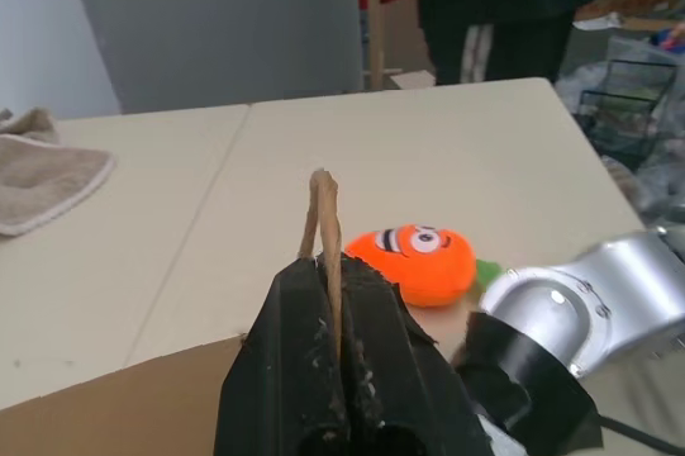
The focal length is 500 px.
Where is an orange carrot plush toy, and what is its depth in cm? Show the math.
Position in the image: (428, 260)
Edge pixels: (386, 230), (463, 293)
Span in pixels = √((463 − 386)² + (293 − 230)²) = 99 px
Real span ≈ 6.7 cm
Depth = focal length × real span / span in pixels = 500 × 6.7 / 99 = 33.8 cm
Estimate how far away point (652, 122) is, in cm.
134.7
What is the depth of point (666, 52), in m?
1.285
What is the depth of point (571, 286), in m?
0.231
